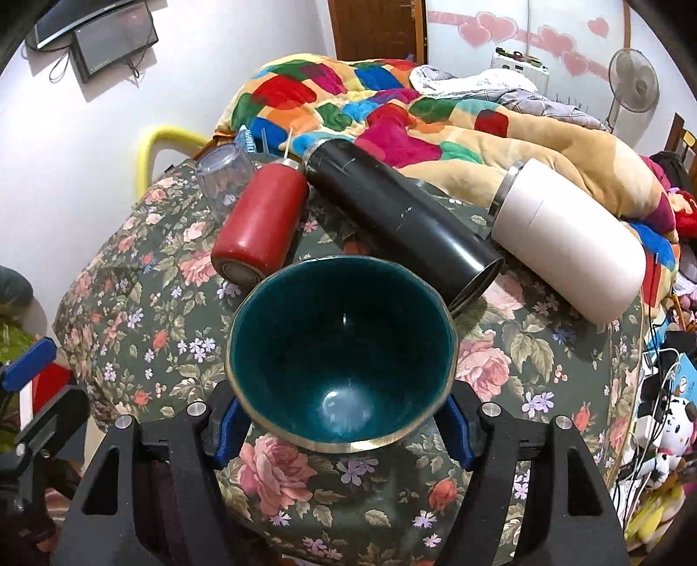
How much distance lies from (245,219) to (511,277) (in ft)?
0.747

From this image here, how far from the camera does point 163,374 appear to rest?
204 mm

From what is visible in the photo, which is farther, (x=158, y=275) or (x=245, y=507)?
(x=158, y=275)

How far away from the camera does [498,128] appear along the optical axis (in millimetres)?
468

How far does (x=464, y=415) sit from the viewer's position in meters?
0.071

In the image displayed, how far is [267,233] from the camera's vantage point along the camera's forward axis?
0.654 feet

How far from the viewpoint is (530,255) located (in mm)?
171

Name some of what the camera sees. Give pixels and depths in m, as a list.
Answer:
- desk (492, 365): 0.167 m
- teal cup (342, 353): 0.120 m

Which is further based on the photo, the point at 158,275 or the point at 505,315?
the point at 158,275

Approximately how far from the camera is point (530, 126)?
1.341 feet

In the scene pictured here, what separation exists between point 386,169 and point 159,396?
0.281 m

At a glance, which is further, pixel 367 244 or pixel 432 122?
pixel 432 122

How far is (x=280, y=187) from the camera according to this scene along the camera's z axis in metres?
0.218

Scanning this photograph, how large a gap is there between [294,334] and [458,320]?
13.4 centimetres

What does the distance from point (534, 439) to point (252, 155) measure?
1.966ft

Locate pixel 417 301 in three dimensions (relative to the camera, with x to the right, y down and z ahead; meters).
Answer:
(0.028, 0.005, 0.095)

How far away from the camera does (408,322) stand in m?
0.103

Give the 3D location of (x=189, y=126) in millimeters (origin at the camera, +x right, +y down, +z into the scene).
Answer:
(-817, -874, 1100)
